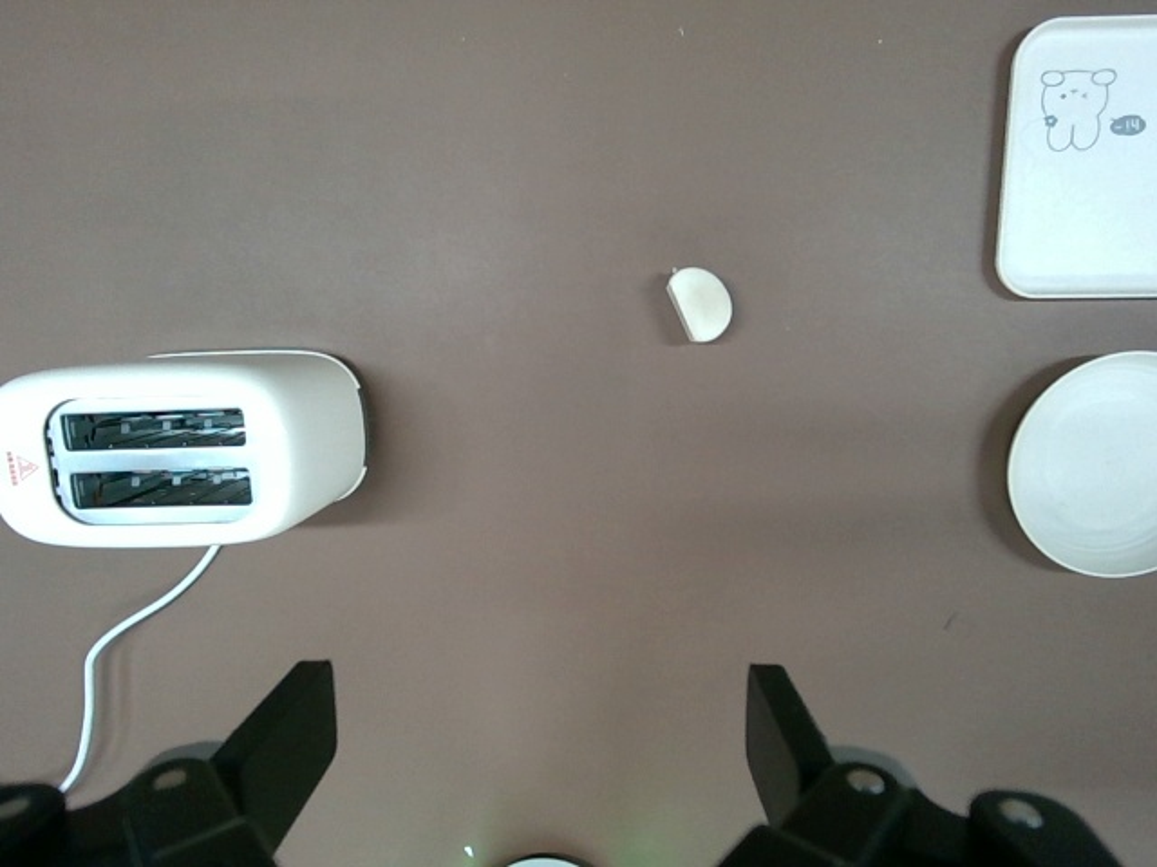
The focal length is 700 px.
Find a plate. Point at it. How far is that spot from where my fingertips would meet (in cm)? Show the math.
Where the fingertips would meet: at (540, 705), depth ~ 16.4 cm
Plate: at (1081, 459), depth ~ 62.2 cm
Ahead = object depth - fingertip depth = 62.2 - 16.4 = 45.8 cm
Right of the fingertips ~ 45.6 cm
Down from the fingertips ~ -4.6 cm
Straight-line distance = sqrt(ahead**2 + right**2 + down**2) = sqrt(45.8**2 + 45.6**2 + (-4.6)**2) = 64.8 cm
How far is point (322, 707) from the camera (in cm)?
14.7
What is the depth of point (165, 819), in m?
0.097
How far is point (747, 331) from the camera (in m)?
0.617
